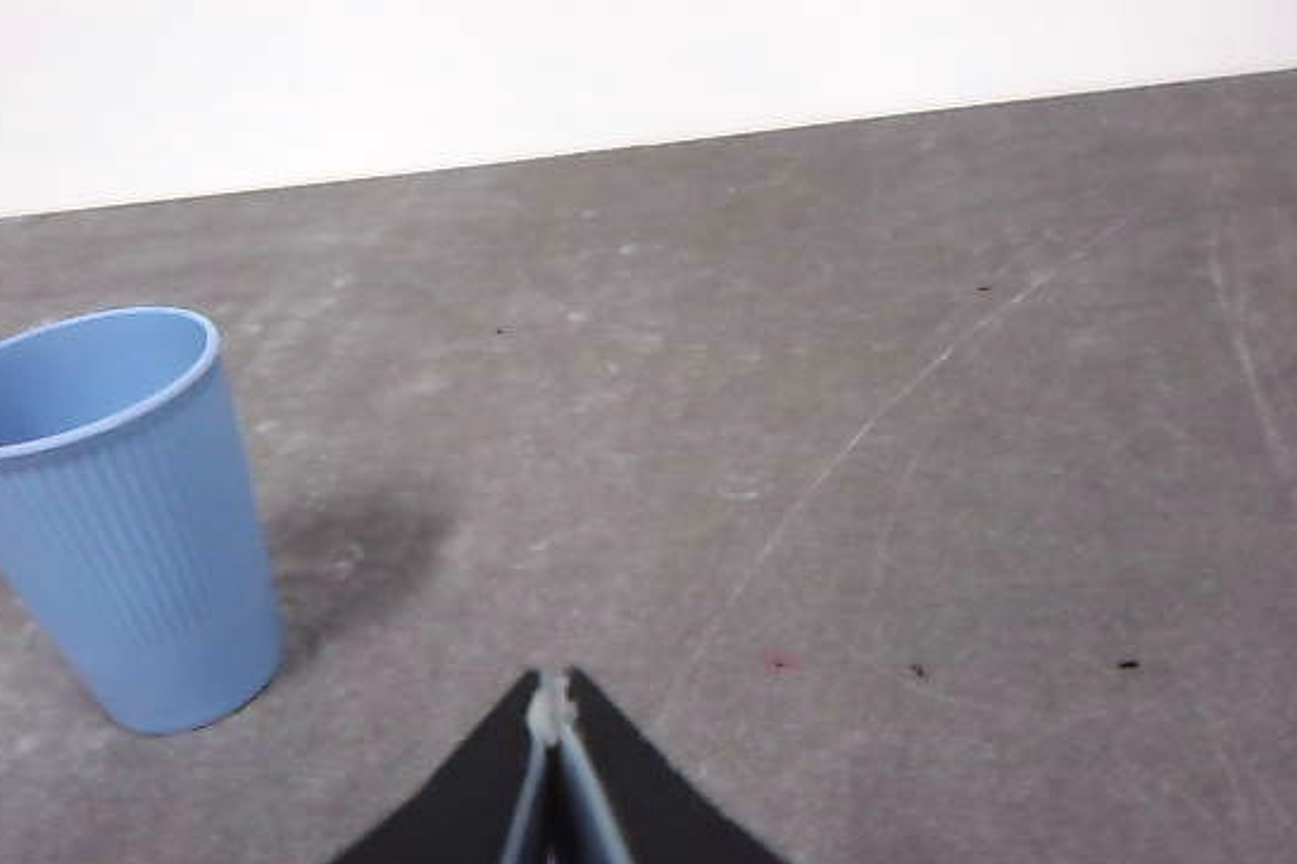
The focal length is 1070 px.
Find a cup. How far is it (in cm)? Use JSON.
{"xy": [110, 520], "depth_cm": 27.0}
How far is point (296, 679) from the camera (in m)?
0.33
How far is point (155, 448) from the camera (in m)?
0.27
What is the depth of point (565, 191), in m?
0.69
